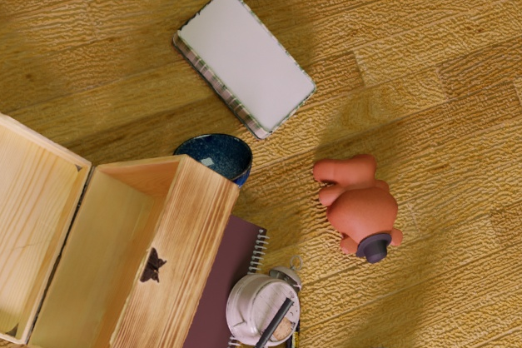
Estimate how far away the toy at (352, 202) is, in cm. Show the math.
Edge pixels: (330, 159), (377, 262)
Real span ≈ 16.6 cm
Apparent span = √((377 − 330)² + (262 − 159)²) = 113 px
Focal length ≈ 760 px
Depth = focal length × real span ÷ apparent span = 760 × 16.6 ÷ 113 = 111.6 cm
